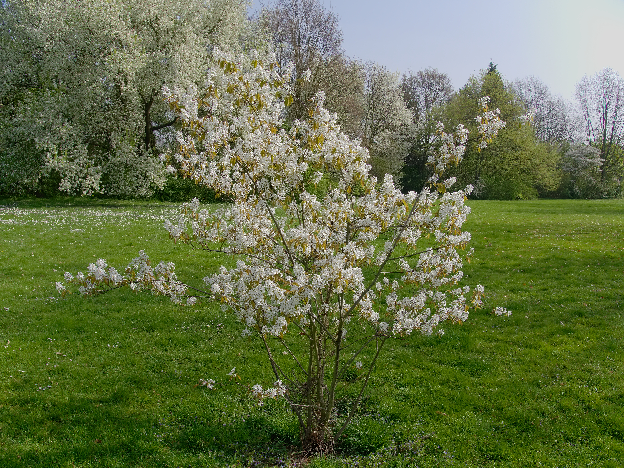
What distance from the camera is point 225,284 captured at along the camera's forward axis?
3408mm

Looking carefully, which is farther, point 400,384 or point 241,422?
point 400,384

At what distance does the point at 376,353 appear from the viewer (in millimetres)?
5371

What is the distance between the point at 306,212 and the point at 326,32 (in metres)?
28.1

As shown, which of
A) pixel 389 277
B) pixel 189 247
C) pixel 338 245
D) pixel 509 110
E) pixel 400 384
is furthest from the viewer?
pixel 509 110

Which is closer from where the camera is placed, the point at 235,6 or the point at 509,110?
the point at 235,6

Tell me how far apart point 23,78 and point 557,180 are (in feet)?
150

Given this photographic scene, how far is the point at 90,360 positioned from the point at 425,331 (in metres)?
4.61

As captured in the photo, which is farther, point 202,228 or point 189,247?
point 189,247

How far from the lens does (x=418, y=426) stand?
13.5 ft

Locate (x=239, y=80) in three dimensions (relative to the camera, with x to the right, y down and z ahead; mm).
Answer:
(-695, -1471, 3576)

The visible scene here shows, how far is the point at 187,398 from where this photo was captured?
4.52 meters

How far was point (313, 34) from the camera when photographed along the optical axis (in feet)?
90.0

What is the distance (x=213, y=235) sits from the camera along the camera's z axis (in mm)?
3836

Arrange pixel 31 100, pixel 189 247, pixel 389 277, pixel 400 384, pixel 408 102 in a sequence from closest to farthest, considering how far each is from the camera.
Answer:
pixel 400 384
pixel 389 277
pixel 189 247
pixel 31 100
pixel 408 102

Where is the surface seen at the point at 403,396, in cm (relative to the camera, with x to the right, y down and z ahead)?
(116, 207, 477)

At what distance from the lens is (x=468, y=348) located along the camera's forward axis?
237 inches

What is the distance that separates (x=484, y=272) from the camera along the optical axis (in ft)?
31.9

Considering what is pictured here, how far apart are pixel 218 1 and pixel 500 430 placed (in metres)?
25.5

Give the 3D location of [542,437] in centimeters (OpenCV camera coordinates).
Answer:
(245, 216, 397)

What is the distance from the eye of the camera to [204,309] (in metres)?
7.24

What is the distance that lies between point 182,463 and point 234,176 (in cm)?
279

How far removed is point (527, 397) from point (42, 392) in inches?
233
